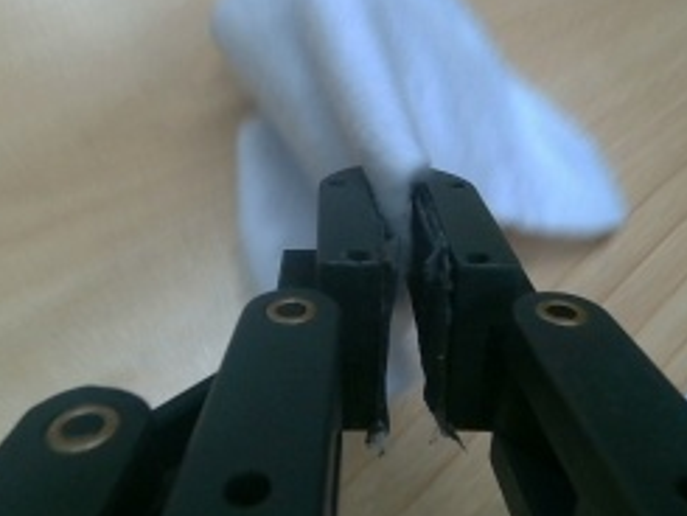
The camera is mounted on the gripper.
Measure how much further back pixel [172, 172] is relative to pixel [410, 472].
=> My estimate is 0.9 in.
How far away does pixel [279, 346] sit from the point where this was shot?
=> 2.8 in or so.
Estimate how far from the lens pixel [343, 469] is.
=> Its depth is about 5.0 in.
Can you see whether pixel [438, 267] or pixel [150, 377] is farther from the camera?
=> I'd go with pixel [150, 377].
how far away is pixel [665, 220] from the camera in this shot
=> About 6.3 in from the camera.
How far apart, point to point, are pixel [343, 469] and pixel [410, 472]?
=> The distance is about 0.6 in.
